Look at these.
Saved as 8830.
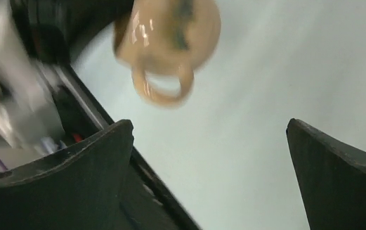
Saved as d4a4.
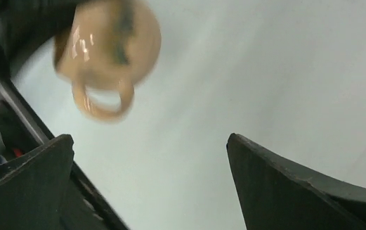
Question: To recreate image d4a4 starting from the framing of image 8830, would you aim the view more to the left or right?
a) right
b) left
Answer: a) right

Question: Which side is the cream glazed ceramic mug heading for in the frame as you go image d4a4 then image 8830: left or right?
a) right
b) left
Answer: a) right

